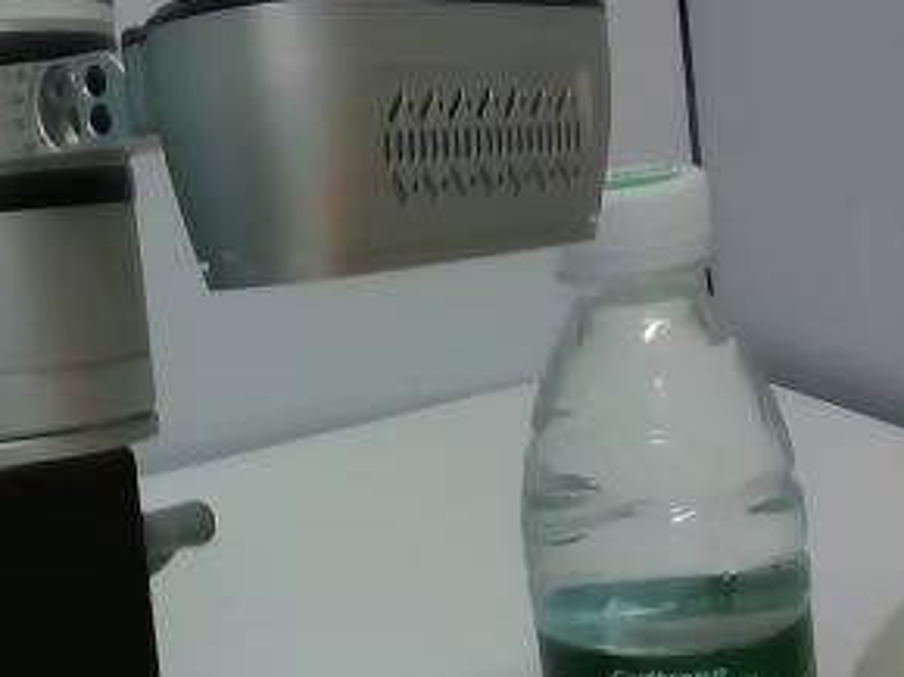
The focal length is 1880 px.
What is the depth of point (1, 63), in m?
0.295
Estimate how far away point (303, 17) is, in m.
0.289
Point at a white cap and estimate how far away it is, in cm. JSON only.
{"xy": [649, 219], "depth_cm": 37.7}
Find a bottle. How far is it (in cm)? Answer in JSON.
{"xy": [665, 510], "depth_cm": 38.9}
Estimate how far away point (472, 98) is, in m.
0.312
